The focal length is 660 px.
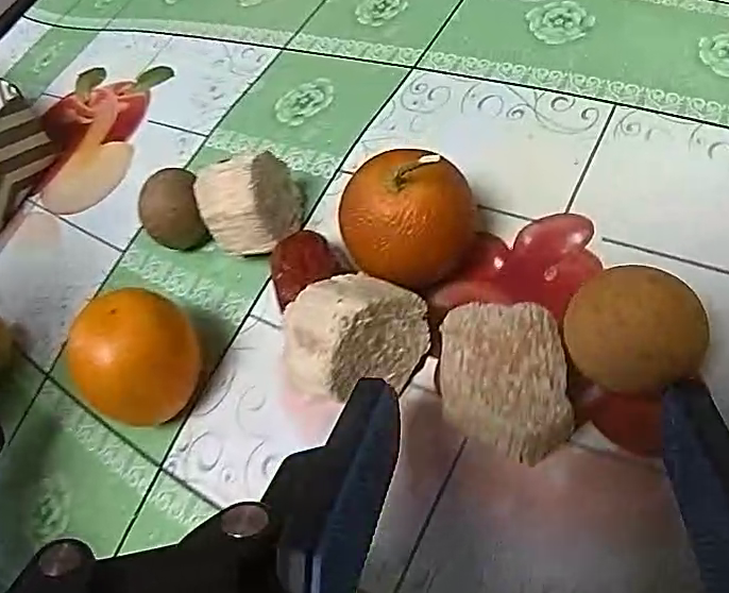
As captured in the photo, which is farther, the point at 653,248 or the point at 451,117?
the point at 451,117

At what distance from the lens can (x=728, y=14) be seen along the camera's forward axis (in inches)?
6.76

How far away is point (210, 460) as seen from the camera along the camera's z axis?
0.501 ft

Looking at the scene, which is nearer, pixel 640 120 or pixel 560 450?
pixel 560 450

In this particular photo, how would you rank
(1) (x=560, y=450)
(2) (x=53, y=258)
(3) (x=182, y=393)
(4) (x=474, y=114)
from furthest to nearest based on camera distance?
(2) (x=53, y=258)
(4) (x=474, y=114)
(3) (x=182, y=393)
(1) (x=560, y=450)

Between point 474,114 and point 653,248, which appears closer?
point 653,248

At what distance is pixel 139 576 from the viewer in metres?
0.08

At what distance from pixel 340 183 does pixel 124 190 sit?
85mm

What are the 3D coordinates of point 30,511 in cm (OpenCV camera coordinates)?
(-9.8, 6.2, 16.3)

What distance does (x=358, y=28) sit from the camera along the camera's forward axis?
223mm

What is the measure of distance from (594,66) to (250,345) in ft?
0.41

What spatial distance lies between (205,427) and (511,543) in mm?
79

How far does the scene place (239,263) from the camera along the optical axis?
0.18m

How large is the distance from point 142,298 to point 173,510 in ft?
0.17

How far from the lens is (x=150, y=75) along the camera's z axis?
0.25 m

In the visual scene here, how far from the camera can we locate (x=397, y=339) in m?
0.14

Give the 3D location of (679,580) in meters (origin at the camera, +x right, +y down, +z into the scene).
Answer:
(0.056, 0.056, 0.105)

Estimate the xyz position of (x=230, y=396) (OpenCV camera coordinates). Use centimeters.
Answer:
(-3.4, 2.5, 16.0)

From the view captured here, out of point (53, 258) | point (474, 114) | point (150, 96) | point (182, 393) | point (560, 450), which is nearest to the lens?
point (560, 450)

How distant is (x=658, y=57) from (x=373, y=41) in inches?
3.84

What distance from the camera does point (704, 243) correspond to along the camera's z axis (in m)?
0.14

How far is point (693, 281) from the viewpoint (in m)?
0.13
